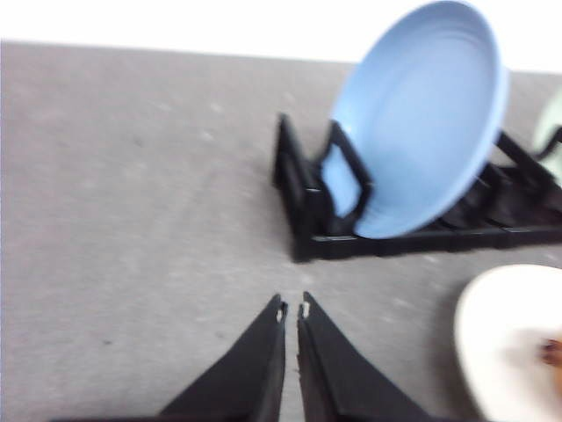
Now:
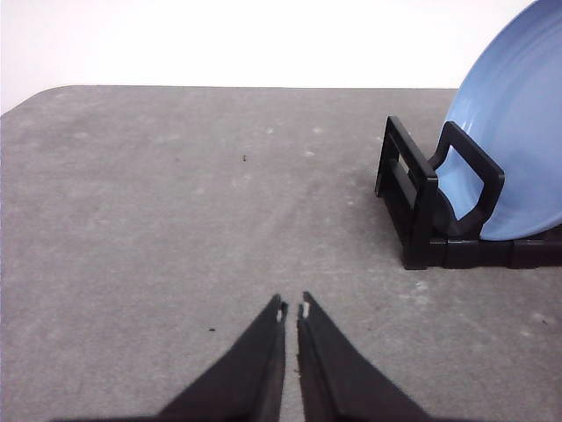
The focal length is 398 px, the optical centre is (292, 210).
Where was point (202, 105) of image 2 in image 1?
[87, 72]
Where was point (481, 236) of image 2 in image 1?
[358, 233]
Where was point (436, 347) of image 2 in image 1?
hidden
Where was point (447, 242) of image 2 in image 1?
[329, 239]
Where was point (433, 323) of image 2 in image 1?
hidden
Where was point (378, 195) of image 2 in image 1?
[273, 186]
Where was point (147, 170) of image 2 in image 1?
[25, 158]
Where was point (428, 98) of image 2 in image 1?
[325, 73]
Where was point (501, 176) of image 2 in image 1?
[373, 184]
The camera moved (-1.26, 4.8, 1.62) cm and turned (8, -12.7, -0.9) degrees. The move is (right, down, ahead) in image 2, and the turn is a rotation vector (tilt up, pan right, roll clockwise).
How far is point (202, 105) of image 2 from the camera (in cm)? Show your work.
Same point in image 1: (87, 72)
Lens distortion: small
Corrected for the turn = (87, 72) rotated by (-8, 12.7, 0.9) degrees = (195, 138)
Disparity in y = 138 - 105 = 33 px
Pixels from centre = 138 - 210 = -72 px
Depth = (focal length * move down - pixels from centre * move ahead) / disparity = (398 * 4.8 - (-72) * 1.62) / 33 = (1910.4 - (-116.64)) / 33 = 2027.04 / 33 = 61.4 cm
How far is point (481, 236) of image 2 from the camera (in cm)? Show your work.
Same point in image 1: (358, 233)
Lens distortion: small
Corrected for the turn = (358, 233) rotated by (-8, 12.7, 0.9) degrees = (455, 295)
Disparity in y = 295 - 236 = 59 px
Pixels from centre = 295 - 210 = 85 px
Depth = (focal length * move down - pixels from centre * move ahead) / disparity = (398 * 4.8 - 85 * 1.62) / 59 = (1910.4 - 137.7) / 59 = 1772.7 / 59 = 30.0 cm
